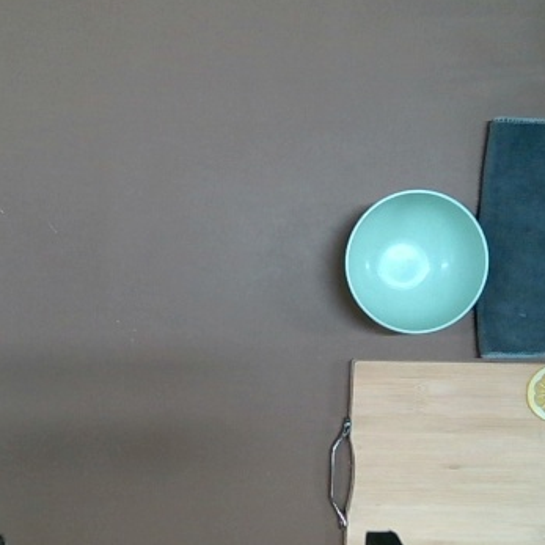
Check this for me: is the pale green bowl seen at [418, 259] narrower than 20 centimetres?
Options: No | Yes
Yes
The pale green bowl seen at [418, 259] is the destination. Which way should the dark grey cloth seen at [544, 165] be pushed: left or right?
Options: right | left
left
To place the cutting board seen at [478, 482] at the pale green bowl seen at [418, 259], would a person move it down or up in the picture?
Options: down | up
up
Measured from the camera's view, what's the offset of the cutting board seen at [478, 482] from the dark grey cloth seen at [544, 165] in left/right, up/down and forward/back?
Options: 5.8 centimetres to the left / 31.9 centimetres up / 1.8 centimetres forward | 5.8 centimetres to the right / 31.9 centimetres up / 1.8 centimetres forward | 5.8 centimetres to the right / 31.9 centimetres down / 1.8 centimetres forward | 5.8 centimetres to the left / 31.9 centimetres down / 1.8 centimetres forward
5.8 centimetres to the left / 31.9 centimetres down / 1.8 centimetres forward
